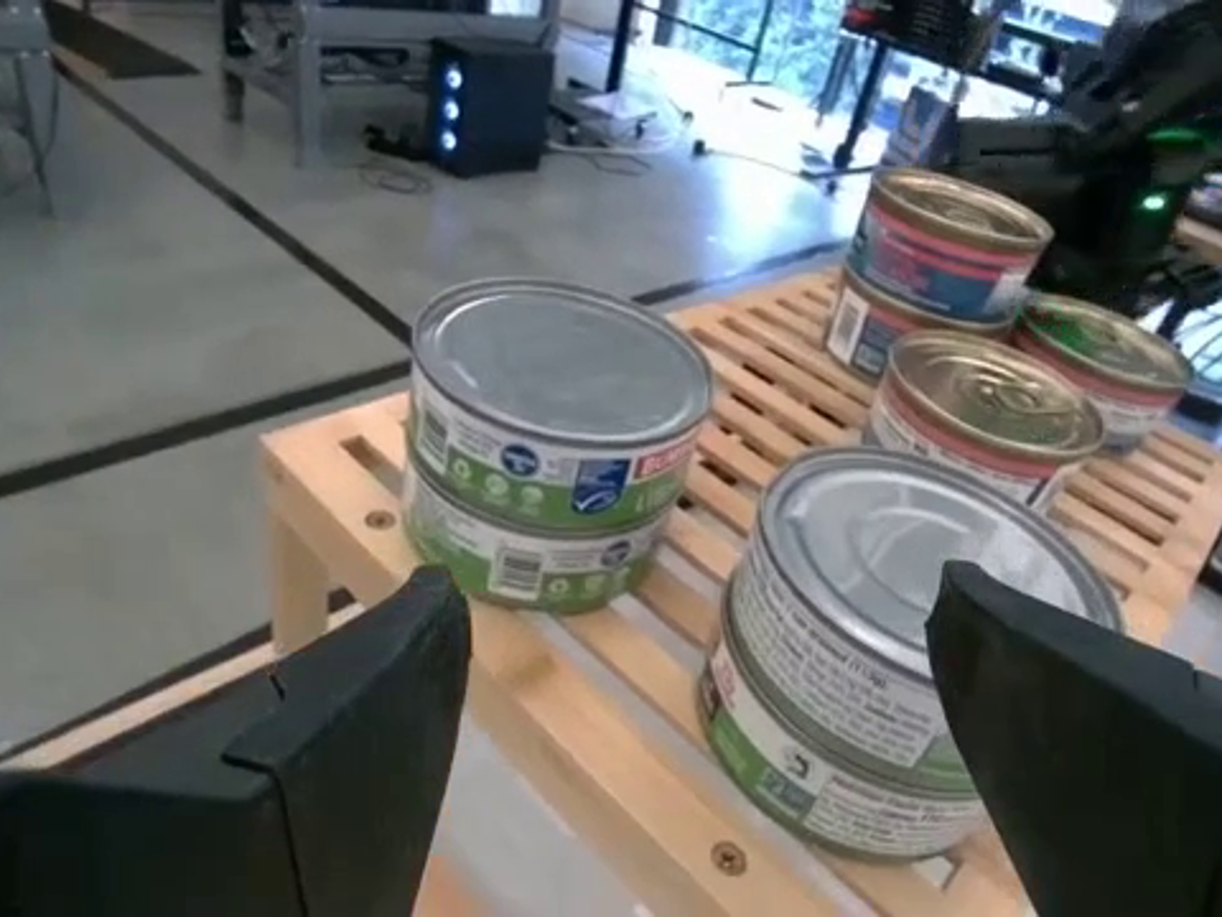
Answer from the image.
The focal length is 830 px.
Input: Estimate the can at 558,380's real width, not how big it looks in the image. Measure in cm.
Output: ~7.8 centimeters
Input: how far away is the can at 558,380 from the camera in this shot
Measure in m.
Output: ~0.222 meters
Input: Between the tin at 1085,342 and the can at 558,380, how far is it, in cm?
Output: ~29.9 centimeters
